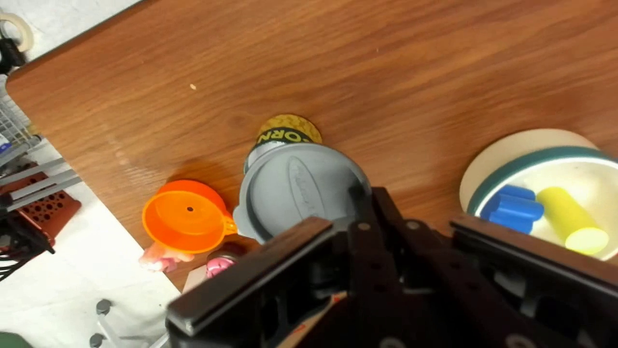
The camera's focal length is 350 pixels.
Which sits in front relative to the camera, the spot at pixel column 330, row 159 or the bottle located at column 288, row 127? spot at pixel column 330, row 159
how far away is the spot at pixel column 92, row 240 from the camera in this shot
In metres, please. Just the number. 1.650
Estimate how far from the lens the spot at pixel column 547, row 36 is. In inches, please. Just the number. 10.4
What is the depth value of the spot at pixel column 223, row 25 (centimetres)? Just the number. 29.2
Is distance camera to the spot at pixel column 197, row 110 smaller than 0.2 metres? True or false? False.
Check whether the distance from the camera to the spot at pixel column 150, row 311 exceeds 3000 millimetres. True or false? False.
